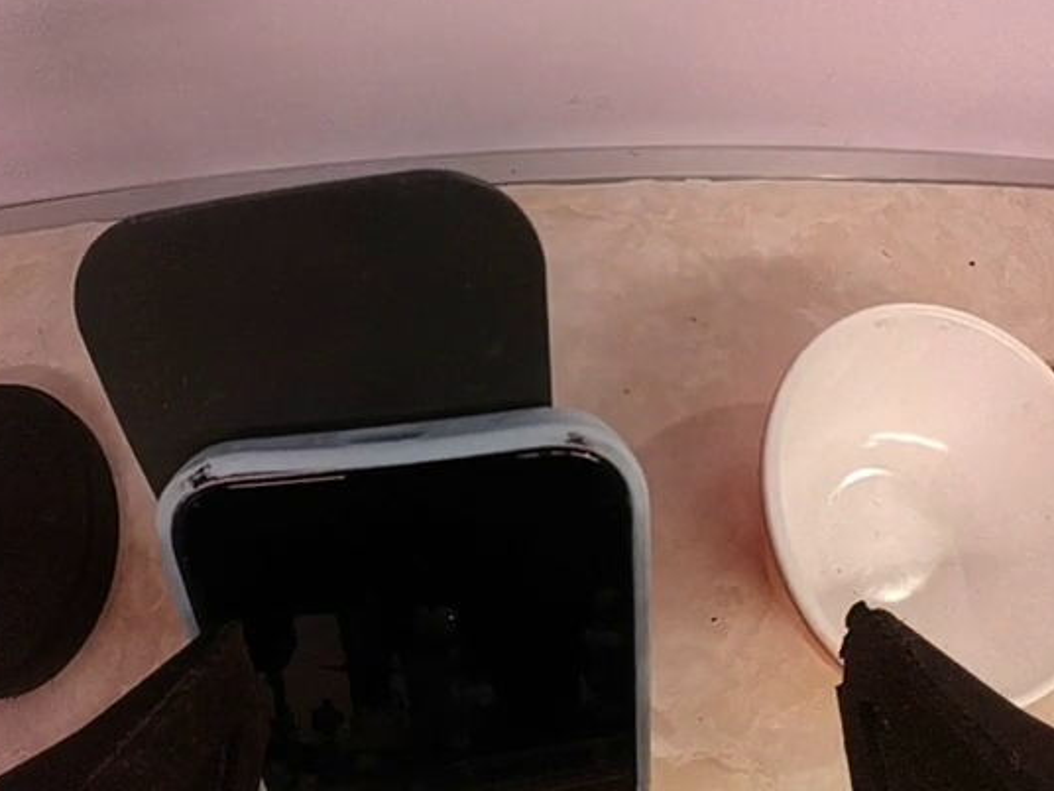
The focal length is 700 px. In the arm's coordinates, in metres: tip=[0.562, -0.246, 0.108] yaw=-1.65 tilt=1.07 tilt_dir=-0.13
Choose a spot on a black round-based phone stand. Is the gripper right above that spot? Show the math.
Black round-based phone stand: at (12, 486)
Where the gripper would land: (549, 663)
Offset right in the picture: about -0.167 m
Offset up in the picture: about 0.047 m
Picture right, in the arm's axes = (cos(yaw), sin(yaw)) = (cos(-1.65), sin(-1.65)) = (-0.079, -0.997)
Picture up, in the arm's axes = (-sin(yaw), cos(yaw)) = (0.997, -0.079)
Move = offset right * picture right + offset up * picture up = -0.167 * (-0.079, -0.997) + 0.047 * (0.997, -0.079) = (0.060, 0.163) m
Target = tip + move = (0.562, -0.246) + (0.060, 0.163) = (0.622, -0.083) m
Distance to move = sqrt(0.060^2 + 0.163^2) = 0.174 m
Lined up (within 0.02 m)? 0.174 >= 0.02, so no
